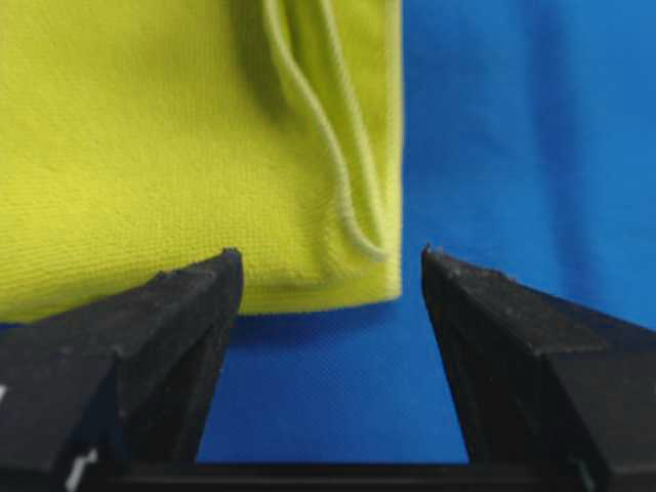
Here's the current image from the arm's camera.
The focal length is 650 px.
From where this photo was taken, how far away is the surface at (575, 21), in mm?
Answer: 243 millimetres.
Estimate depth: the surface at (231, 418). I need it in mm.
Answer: 214 millimetres.
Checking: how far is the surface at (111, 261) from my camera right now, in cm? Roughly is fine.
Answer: 21 centimetres.
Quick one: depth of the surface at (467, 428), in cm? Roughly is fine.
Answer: 13 centimetres.
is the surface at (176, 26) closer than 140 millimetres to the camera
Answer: No.
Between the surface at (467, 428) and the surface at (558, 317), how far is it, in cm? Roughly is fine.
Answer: 4 centimetres.
